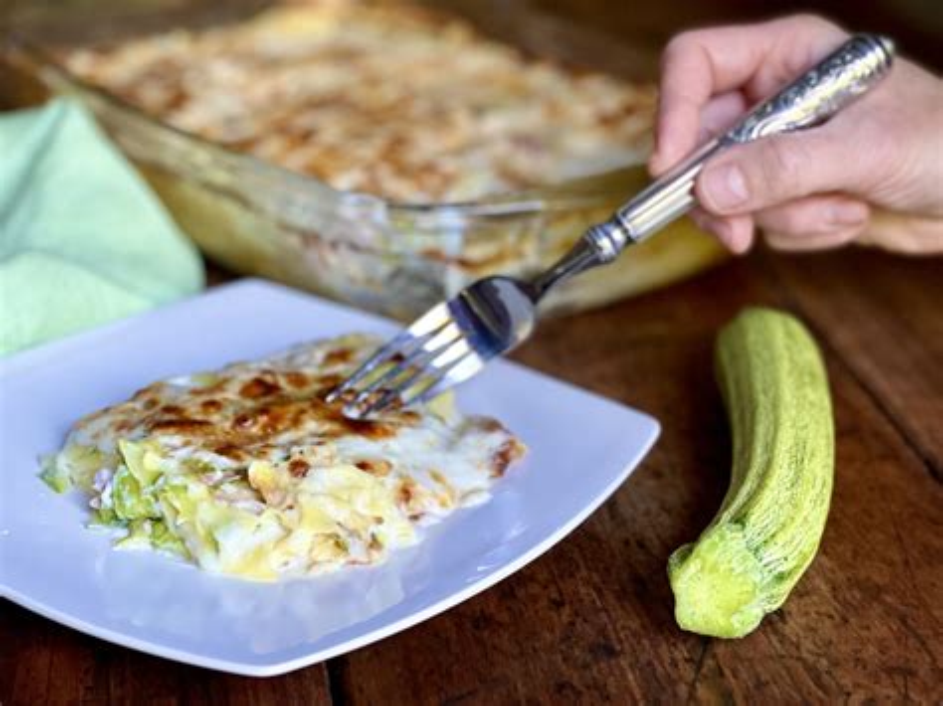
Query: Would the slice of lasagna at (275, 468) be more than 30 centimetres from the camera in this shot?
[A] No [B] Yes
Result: B
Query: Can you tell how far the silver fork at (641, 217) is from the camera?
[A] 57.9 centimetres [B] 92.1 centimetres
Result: A
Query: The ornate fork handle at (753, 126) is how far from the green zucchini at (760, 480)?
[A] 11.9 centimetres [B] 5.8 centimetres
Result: A
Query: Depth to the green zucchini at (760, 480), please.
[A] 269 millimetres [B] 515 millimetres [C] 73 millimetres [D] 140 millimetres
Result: B
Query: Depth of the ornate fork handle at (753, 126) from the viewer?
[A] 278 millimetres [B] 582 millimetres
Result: B
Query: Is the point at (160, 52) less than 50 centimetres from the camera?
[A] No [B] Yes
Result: A
